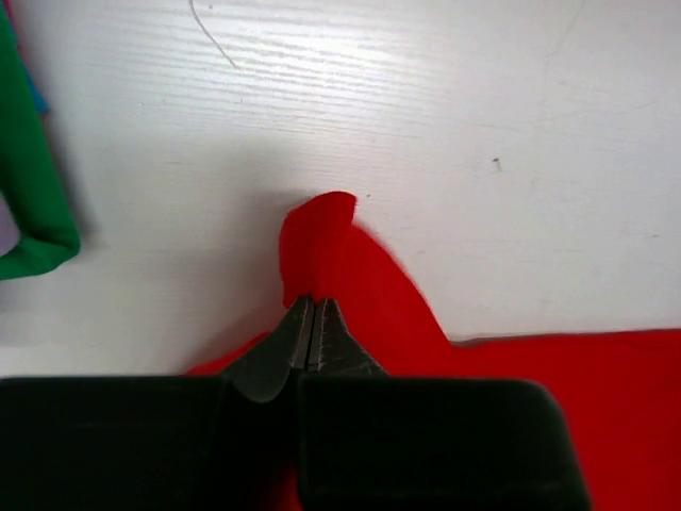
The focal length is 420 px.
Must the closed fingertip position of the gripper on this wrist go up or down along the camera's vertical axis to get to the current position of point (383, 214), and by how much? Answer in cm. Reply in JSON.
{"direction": "up", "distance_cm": 4.6}

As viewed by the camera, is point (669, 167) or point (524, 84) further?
point (669, 167)

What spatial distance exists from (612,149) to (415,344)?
0.189 meters

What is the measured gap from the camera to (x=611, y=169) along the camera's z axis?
28.7cm

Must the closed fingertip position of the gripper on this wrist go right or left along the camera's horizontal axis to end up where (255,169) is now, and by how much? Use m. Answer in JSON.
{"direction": "left", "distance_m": 0.040}

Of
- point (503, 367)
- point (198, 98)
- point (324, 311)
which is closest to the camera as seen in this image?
point (324, 311)

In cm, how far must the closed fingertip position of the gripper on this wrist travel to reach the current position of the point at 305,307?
1.9

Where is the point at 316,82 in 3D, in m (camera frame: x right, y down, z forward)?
(-0.009, -0.101, 0.237)

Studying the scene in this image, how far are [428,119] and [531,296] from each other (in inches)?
6.07

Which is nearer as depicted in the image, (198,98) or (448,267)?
(198,98)

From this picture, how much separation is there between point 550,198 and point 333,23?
183 mm

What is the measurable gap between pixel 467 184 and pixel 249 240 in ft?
0.476

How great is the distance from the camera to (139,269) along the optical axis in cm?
25.5

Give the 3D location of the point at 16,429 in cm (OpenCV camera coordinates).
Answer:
(-2.4, 1.3, 3.2)

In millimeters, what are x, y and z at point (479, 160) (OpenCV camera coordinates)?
(95, -64, 268)

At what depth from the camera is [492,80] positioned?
0.832 ft

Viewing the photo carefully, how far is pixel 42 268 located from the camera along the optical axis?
0.204 m

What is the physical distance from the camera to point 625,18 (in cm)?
25.5

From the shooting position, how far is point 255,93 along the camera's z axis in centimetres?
23.4

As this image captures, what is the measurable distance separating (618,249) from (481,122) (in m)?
0.152

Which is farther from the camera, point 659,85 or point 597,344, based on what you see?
point 597,344

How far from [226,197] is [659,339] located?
36.0cm

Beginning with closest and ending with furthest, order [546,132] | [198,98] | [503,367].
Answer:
[198,98]
[546,132]
[503,367]

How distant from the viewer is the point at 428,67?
0.245 metres

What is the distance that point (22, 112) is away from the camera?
187 millimetres

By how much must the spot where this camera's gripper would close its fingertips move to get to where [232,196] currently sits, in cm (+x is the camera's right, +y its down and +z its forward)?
(-5.4, -5.4, 10.0)

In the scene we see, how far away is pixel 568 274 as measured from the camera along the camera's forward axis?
1.013 ft
